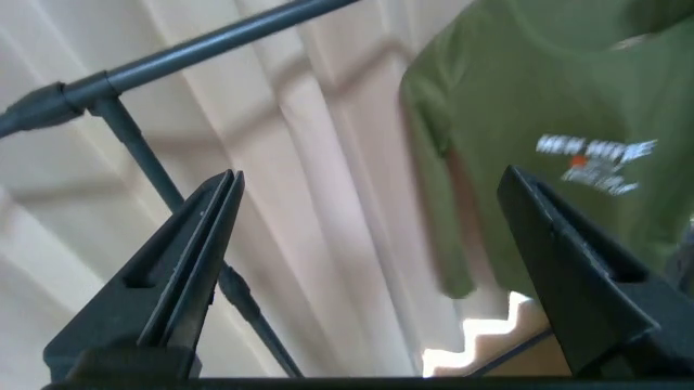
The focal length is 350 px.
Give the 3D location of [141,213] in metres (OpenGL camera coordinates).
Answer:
(-0.333, -0.036, -0.579)

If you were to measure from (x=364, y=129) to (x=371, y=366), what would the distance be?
0.79 m

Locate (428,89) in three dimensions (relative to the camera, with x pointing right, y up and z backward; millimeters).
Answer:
(123, 149, -514)

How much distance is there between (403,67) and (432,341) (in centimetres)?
85.6

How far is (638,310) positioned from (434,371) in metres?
1.16

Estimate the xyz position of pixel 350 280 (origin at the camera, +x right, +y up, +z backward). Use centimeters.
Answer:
(1.4, -19.4, -78.1)

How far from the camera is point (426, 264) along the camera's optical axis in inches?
34.91

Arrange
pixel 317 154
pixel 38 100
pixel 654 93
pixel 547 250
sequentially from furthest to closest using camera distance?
pixel 317 154 > pixel 654 93 > pixel 38 100 > pixel 547 250

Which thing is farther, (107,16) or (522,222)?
(107,16)

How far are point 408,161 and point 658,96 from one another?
0.39 metres

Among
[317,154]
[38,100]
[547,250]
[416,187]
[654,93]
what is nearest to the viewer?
[547,250]

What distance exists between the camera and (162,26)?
48.3 cm

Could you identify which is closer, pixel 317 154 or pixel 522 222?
pixel 522 222

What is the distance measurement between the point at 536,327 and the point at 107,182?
1.20 meters

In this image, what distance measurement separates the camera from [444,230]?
685 millimetres

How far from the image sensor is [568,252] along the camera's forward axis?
4.68 inches

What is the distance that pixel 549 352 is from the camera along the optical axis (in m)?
1.04

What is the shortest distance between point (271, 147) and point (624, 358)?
576 millimetres

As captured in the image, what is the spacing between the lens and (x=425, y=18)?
57.1 cm

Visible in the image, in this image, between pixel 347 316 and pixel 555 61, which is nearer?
pixel 555 61

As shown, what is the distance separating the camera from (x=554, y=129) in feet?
1.51

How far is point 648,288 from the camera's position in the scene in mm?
100

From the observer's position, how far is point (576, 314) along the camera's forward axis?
114 mm
